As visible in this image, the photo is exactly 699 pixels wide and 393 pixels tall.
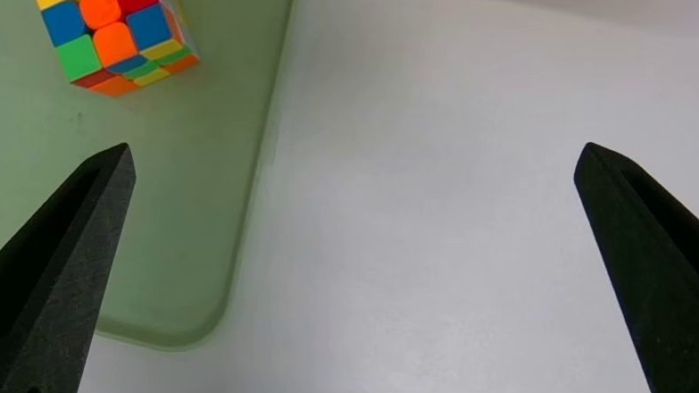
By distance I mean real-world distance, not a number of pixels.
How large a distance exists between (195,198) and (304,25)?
0.376 feet

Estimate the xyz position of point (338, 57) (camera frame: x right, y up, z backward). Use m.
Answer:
(-0.007, 0.077, -0.321)

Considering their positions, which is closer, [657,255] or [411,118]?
[657,255]

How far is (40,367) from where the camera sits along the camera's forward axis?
74 mm

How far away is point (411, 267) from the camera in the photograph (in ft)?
1.068

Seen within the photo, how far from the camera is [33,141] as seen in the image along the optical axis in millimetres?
316

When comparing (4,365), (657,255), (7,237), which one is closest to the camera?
(4,365)

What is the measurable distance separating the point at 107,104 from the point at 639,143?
0.296 m

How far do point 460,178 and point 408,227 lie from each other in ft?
0.129

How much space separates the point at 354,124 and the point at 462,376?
152 mm

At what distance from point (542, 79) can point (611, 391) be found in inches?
6.89

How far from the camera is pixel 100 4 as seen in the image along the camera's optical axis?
25.9 centimetres

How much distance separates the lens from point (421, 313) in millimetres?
326

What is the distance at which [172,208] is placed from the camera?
32.0cm

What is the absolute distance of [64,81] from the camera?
31.6 cm

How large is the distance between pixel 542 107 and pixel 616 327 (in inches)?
5.00

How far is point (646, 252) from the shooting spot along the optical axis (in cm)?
9.8

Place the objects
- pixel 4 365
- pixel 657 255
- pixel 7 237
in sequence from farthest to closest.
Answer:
1. pixel 7 237
2. pixel 657 255
3. pixel 4 365

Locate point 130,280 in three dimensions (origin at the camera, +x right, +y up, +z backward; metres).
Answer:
(-0.124, -0.047, -0.320)

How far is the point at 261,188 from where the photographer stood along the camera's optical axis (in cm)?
32.2

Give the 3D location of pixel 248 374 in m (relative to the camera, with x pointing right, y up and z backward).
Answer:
(-0.057, -0.100, -0.325)

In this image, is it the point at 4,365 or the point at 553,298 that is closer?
the point at 4,365
